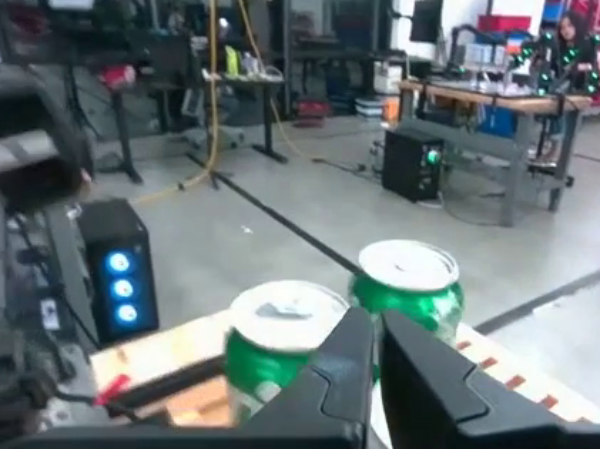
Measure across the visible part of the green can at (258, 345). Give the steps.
Physical size ~ 6.0 cm
Endpoints: (228, 384), (309, 282)
Size in the image = sqrt((309 - 228)**2 + (384 - 282)**2) = 130 px
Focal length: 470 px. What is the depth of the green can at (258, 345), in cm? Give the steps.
Distance from the camera = focal length * physical size / size in the image = 470 * 6.0 / 130 = 21.7 cm
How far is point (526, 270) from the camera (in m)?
2.62
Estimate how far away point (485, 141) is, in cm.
330.2
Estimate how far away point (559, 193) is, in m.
3.49
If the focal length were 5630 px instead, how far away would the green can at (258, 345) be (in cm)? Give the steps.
Distance from the camera = focal length * physical size / size in the image = 5630 * 6.0 / 130 = 259.8 cm
